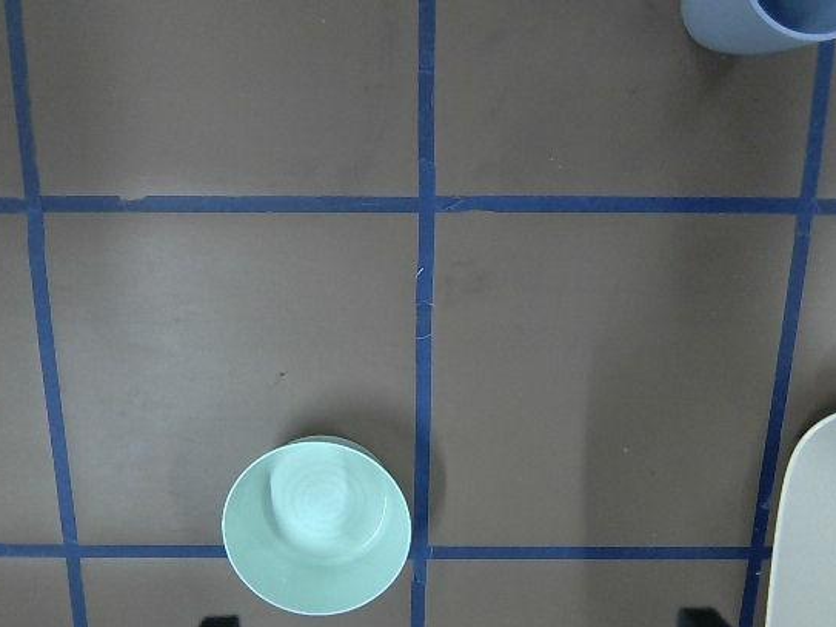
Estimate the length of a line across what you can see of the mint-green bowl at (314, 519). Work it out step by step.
Physical size ~ 11.6 cm
Edges: (276, 448), (355, 607)
Apparent size = sqrt((355 - 276)**2 + (607 - 448)**2) = 178 px
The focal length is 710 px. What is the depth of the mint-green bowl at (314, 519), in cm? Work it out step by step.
Distance = focal length * physical size / apparent size = 710 * 11.6 / 178 = 46.3 cm
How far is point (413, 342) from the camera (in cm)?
46.4
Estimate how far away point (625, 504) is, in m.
0.492
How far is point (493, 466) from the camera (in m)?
0.485
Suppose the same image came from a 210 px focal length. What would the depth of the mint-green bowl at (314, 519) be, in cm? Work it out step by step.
Distance = focal length * physical size / apparent size = 210 * 11.6 / 178 = 13.7 cm
